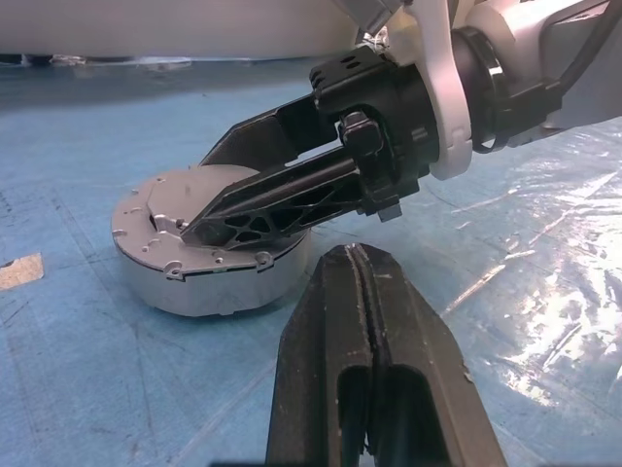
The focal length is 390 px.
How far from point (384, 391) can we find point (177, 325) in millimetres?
125

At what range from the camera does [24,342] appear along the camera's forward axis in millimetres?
151

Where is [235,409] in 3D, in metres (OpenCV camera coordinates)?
(-0.027, 0.062, 0.137)

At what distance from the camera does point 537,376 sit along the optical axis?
0.16 m

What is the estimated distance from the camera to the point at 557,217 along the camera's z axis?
282mm

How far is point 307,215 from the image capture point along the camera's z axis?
0.481 feet

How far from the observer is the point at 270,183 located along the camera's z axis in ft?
0.47

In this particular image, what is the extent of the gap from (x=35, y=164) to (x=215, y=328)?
0.23 meters

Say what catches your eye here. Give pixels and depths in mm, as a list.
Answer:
- motor housing (210, 252): 155 mm

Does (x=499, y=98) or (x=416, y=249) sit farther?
(x=416, y=249)

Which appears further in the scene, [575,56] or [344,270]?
[575,56]

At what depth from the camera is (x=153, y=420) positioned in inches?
5.12

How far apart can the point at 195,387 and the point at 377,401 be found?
9.9 centimetres

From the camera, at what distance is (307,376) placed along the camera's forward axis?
61mm

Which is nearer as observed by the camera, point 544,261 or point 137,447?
point 137,447

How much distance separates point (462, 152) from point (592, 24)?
0.07 metres

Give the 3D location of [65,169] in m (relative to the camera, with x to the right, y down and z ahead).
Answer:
(-0.183, -0.049, 0.282)

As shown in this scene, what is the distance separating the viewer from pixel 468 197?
0.30m
